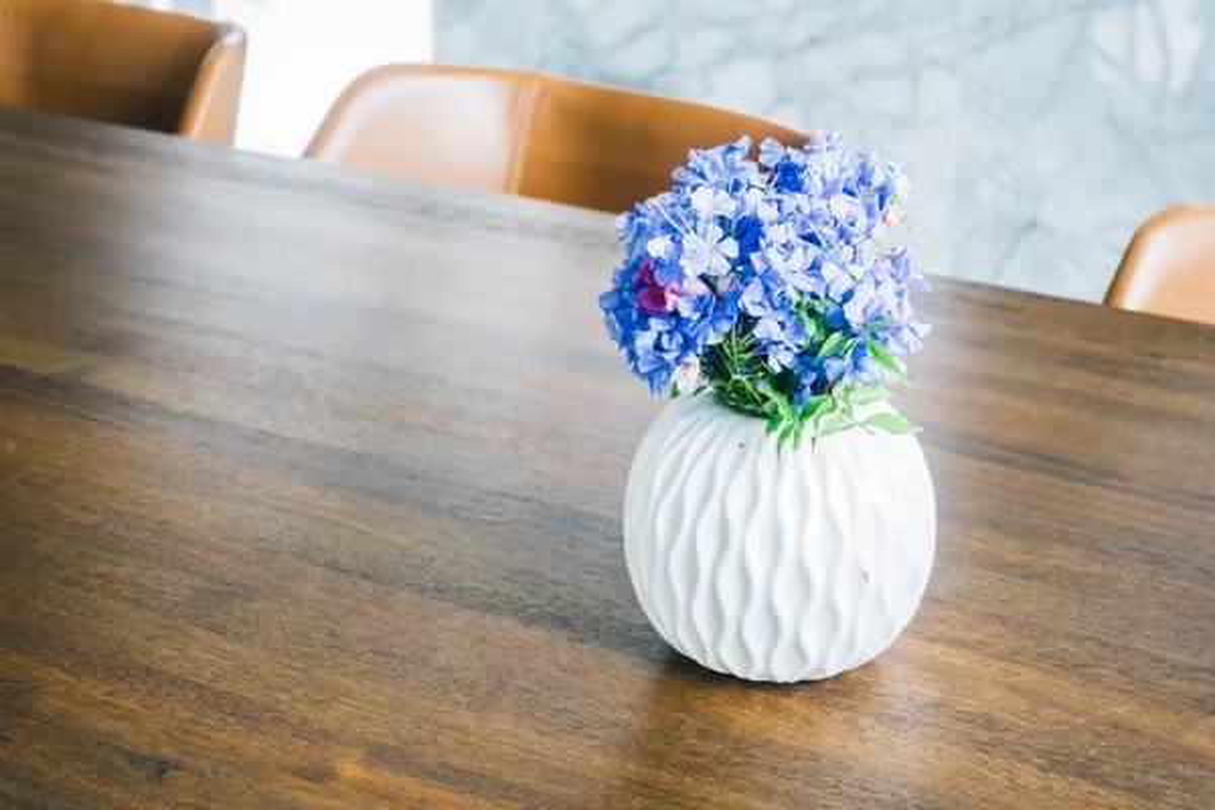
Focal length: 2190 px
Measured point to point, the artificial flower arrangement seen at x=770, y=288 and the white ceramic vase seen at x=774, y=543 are 122 millimetres apart.
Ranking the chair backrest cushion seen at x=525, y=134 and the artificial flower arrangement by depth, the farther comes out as the chair backrest cushion.
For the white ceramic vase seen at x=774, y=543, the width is 146 millimetres.
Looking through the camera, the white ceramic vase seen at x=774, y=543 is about 1014 millimetres away.
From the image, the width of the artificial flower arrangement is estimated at 147 millimetres.
